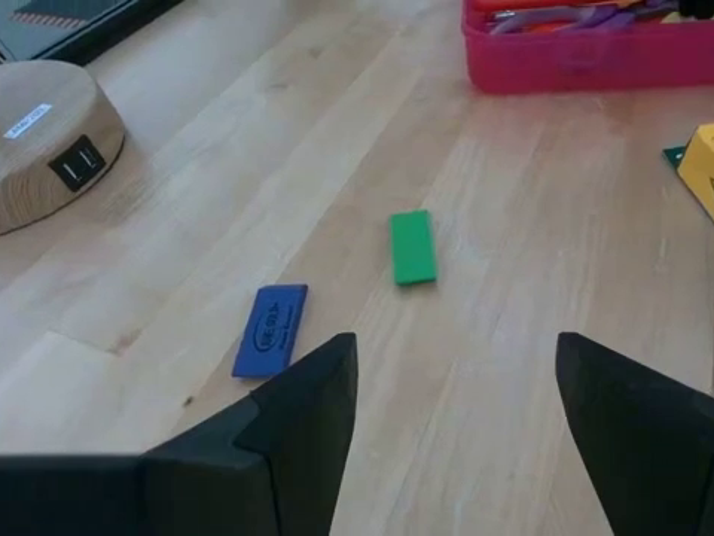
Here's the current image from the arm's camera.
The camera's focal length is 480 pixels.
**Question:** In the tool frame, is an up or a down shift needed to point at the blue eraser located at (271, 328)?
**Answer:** down

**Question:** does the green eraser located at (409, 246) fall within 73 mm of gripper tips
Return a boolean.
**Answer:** False

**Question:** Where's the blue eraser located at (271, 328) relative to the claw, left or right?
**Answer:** left

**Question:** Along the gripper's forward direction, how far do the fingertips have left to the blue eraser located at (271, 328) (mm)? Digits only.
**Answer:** 87

